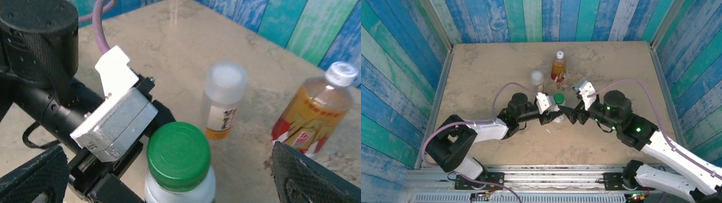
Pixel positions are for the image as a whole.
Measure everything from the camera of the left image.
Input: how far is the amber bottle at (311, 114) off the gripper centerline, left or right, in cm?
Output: Right 19.8cm
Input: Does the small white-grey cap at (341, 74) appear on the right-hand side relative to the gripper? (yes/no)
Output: Yes
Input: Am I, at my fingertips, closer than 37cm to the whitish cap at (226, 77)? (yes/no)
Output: Yes
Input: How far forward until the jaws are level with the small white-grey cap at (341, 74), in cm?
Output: Approximately 19.7cm
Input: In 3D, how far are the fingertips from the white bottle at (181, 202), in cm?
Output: Approximately 8.7cm
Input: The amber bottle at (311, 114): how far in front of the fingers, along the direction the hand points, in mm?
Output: Approximately 201mm
